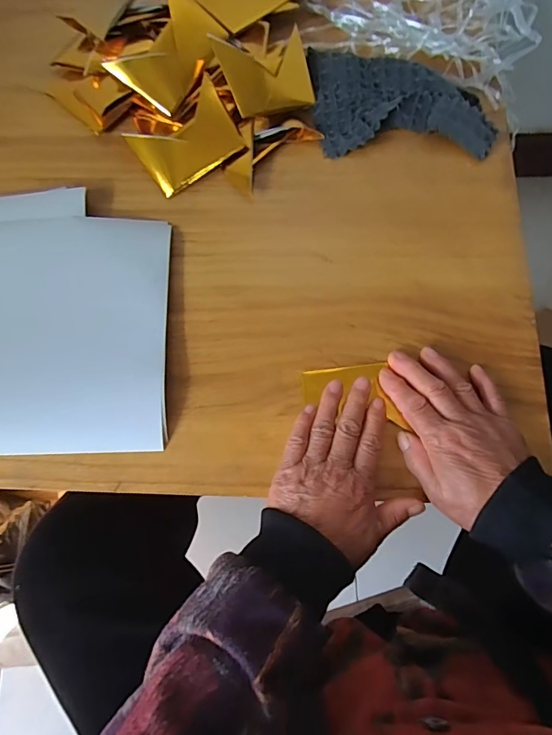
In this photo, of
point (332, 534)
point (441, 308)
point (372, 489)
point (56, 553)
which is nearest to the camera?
point (332, 534)

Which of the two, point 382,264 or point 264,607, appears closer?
point 264,607

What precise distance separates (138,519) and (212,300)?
0.295 m

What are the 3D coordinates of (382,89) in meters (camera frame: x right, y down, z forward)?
(0.109, -0.283, 0.454)

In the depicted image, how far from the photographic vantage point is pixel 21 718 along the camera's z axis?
2.393 ft

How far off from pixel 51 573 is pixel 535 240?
1.171 metres

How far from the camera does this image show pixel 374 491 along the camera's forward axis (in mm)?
344

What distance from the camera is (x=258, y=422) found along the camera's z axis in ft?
1.233

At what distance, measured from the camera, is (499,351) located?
0.384 metres

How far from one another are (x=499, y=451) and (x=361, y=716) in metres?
0.197

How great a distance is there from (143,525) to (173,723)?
31.5 cm

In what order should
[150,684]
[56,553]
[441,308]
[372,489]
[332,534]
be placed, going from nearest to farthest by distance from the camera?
[150,684] < [332,534] < [372,489] < [441,308] < [56,553]

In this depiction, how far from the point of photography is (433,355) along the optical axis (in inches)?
14.74

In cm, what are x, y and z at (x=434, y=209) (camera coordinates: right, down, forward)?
(15.0, -15.0, 42.3)

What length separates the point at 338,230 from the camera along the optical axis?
1.394 ft

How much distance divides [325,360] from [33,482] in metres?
0.262

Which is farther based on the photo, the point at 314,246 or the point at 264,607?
the point at 314,246

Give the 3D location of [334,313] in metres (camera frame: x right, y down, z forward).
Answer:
(0.052, -0.048, 0.401)

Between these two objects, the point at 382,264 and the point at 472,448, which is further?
the point at 382,264

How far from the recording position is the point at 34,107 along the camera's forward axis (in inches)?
18.55

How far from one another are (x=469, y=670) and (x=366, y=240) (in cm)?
34.9

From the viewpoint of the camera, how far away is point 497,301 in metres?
0.394

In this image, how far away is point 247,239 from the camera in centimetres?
42.6
